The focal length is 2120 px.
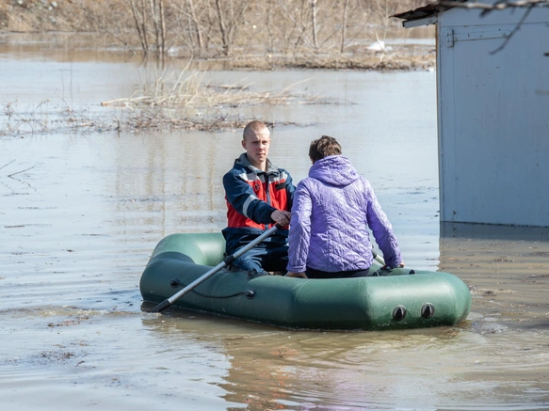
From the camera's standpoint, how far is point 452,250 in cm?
1876

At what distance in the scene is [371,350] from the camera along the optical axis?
40.7 ft

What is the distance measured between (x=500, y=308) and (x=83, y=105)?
3219 cm

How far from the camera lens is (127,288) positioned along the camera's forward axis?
16.2m

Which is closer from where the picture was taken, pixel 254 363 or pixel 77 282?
pixel 254 363

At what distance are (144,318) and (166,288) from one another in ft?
1.86

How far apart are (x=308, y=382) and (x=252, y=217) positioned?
10.2 feet

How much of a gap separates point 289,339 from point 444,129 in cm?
880

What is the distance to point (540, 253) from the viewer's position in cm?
1817

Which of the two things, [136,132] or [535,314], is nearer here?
[535,314]

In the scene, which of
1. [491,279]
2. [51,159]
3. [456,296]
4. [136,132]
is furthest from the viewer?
[136,132]

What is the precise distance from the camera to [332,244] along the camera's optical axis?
13.5 meters

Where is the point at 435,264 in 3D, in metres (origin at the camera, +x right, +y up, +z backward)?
(1.34, -0.49, -17.66)

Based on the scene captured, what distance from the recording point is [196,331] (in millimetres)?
13727

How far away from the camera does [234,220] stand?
1481 centimetres

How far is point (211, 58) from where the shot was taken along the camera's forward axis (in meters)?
76.8

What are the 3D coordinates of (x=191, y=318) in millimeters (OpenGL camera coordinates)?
(-569, -776, -14579)

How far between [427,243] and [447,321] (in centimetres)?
617

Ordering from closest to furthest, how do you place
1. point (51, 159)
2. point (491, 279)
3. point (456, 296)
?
1. point (456, 296)
2. point (491, 279)
3. point (51, 159)

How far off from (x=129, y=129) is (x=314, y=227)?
24674mm

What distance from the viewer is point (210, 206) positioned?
23.3 m

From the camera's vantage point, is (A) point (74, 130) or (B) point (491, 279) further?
(A) point (74, 130)

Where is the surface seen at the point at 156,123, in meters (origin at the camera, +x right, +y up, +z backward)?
(-2.15, 1.50, -38.75)
